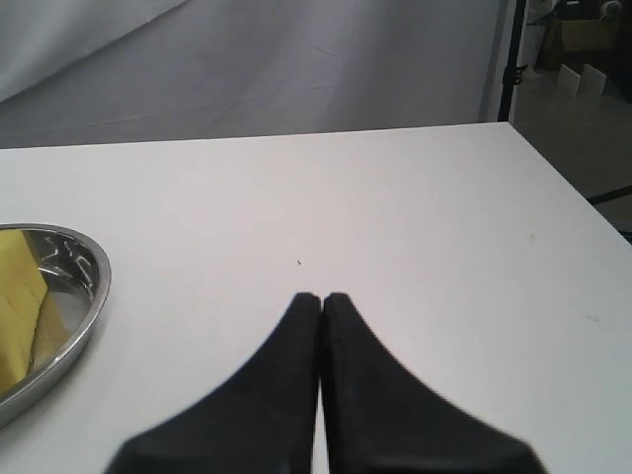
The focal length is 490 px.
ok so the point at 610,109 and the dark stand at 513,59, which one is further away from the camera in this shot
the point at 610,109
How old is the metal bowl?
I can't tell the bowl's age from the photo.
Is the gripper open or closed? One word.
Closed
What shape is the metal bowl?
The metal bowl looks round.
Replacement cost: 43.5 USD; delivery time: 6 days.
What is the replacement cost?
The replacement cost is 43.5 USD.
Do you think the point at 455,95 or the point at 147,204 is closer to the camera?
the point at 147,204
